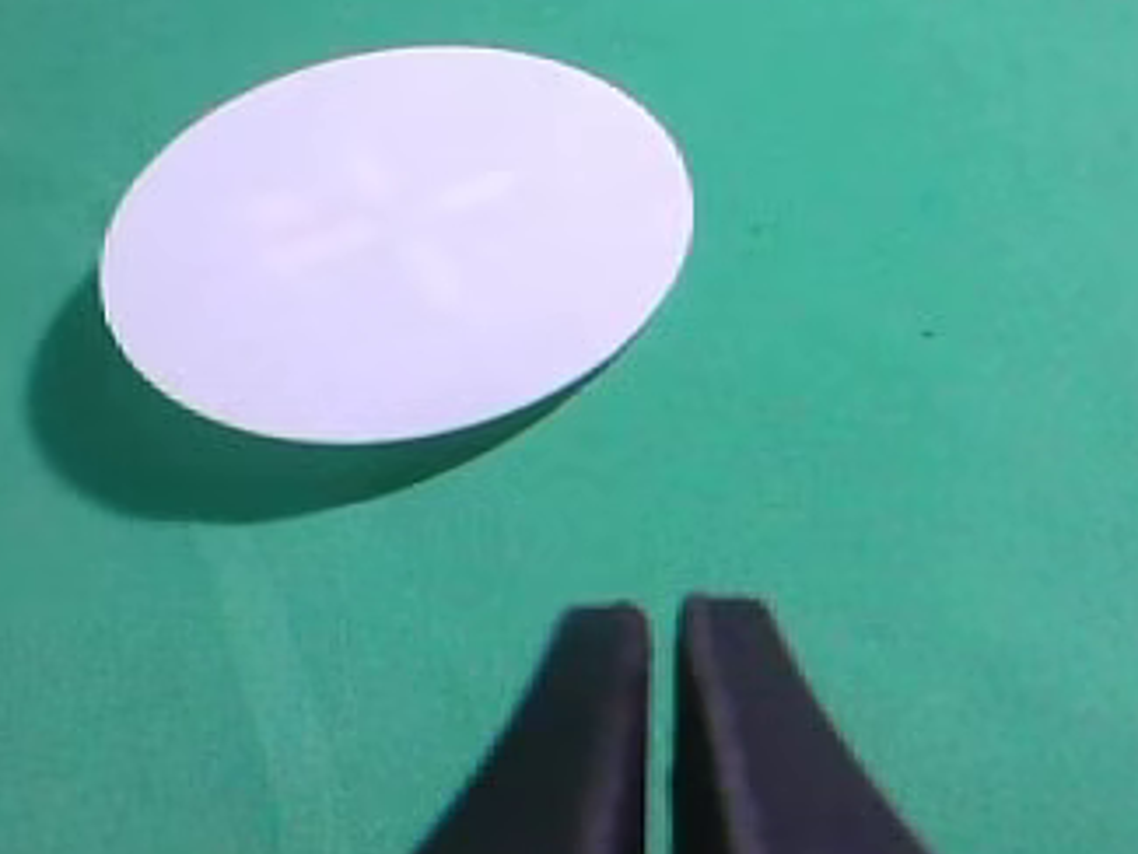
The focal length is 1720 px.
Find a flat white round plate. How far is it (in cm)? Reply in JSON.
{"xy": [397, 239], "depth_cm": 34.2}
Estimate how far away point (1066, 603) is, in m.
0.26
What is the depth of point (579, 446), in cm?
30.1
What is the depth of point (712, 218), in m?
0.34
